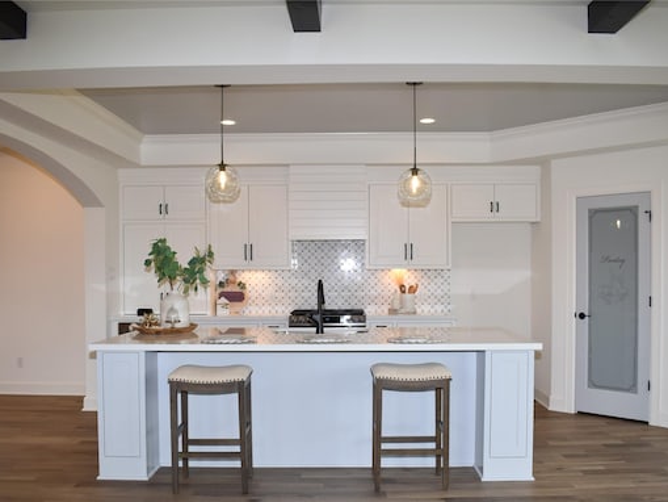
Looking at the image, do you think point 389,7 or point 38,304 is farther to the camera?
point 38,304

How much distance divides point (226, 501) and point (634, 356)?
12.5 ft

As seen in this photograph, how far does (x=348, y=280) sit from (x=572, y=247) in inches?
93.4

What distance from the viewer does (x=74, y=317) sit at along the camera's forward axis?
5927 millimetres

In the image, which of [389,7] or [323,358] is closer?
[389,7]

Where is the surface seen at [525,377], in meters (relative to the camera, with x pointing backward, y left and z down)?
(-3.47, -1.28, 0.85)

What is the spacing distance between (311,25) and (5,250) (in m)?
5.07

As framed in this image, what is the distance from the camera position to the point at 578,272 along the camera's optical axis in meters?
5.07

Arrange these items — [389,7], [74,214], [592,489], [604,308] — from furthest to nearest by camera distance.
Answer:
[74,214] → [604,308] → [592,489] → [389,7]

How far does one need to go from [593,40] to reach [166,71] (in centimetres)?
228

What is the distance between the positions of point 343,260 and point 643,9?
390 cm

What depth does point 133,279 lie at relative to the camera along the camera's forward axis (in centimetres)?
571

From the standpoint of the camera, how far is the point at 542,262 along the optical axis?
5.45m

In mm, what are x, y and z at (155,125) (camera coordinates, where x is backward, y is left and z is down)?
(-5039, 1703, -1197)

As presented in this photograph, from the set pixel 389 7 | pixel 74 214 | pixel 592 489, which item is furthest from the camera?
pixel 74 214

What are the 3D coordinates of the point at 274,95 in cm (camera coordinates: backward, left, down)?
(-414, 46, -123)

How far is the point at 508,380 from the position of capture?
11.4 feet

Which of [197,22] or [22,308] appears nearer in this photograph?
[197,22]

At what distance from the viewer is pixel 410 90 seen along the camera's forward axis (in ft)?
13.0

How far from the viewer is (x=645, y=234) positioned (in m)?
4.71

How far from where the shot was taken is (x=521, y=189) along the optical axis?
18.2 ft

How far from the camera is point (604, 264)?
4.95 m

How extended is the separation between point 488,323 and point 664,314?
180cm
